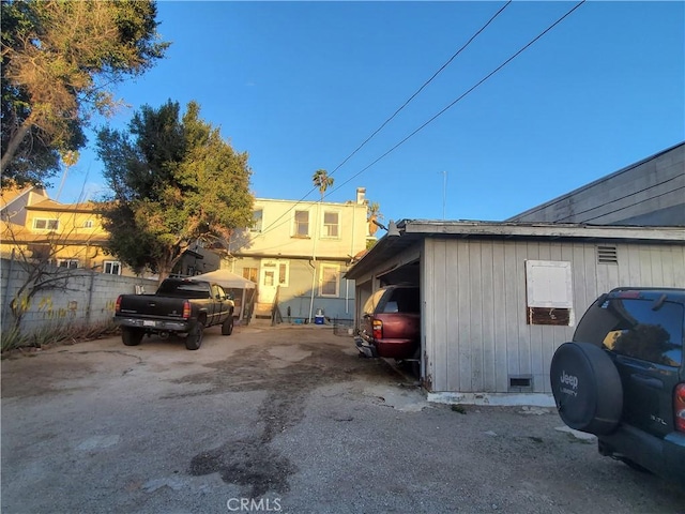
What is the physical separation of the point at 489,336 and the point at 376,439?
3.02 m

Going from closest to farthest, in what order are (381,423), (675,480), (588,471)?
(675,480)
(588,471)
(381,423)

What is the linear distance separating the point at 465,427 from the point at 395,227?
3.19m

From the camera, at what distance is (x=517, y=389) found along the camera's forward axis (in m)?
6.54

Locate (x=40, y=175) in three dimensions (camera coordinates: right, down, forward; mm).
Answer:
(-8180, -2215, 10688)

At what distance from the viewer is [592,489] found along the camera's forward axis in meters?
3.48

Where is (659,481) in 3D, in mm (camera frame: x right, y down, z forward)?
(2898, 2048, 3607)

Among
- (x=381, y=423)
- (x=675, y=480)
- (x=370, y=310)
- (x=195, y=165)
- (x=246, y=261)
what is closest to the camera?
(x=675, y=480)

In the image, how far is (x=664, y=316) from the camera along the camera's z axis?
298 cm

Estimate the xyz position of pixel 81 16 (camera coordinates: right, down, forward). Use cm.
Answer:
(-596, -550, 904)

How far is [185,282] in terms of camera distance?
475 inches

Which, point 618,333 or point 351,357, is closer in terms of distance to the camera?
point 618,333

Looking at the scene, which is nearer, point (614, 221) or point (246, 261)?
point (614, 221)

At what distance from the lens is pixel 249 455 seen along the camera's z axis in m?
3.99

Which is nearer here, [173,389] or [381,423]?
[381,423]

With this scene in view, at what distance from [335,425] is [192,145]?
13379 mm

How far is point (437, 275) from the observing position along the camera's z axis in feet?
22.0

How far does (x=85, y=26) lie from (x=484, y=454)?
38.2 ft

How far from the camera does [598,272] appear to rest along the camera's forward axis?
6938 mm

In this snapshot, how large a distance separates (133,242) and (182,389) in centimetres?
995

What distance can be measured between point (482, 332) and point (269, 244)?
15203 millimetres

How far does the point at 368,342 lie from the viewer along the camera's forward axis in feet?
25.6

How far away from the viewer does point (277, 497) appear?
320 centimetres
